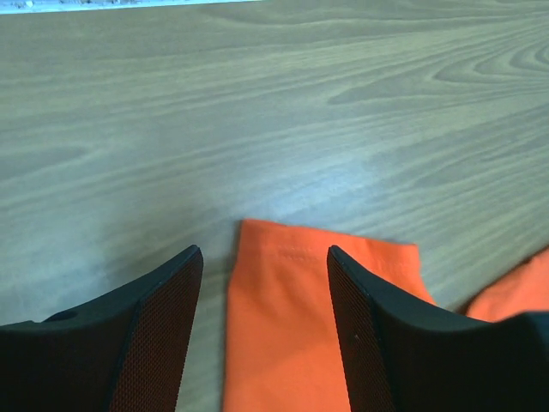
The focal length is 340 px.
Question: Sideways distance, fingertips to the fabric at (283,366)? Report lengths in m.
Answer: 0.010 right

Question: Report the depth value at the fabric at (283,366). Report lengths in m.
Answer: 0.204

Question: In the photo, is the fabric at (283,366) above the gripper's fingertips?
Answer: no

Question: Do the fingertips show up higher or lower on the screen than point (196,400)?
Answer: higher

